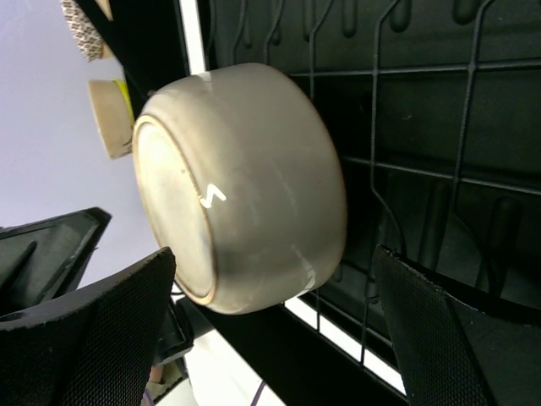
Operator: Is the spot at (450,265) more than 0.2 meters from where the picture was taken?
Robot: no
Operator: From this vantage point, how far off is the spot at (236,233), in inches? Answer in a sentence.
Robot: The spot at (236,233) is at a depth of 5 inches.
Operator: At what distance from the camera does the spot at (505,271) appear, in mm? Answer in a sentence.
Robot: From where the picture was taken, the spot at (505,271) is about 141 millimeters away.
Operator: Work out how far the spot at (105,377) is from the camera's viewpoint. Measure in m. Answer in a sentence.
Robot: From the viewpoint of this photo, the spot at (105,377) is 0.09 meters away.
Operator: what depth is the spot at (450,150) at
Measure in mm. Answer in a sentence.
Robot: Relative to the camera, the spot at (450,150) sits at a depth of 148 millimeters.
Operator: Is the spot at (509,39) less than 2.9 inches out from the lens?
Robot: no
